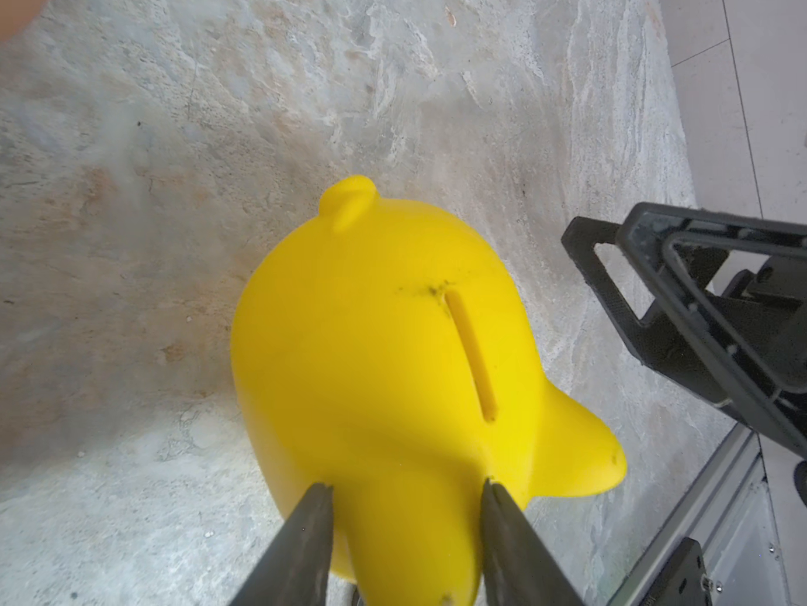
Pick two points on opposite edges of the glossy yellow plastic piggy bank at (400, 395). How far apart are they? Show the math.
True span ≈ 8.2 cm
Edge pixels: (275, 498), (519, 298)
Span in the image = √((519 - 275)² + (498 - 298)²) = 315 px
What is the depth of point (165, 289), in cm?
14.8
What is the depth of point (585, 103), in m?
0.32
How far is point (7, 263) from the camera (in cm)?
12.5
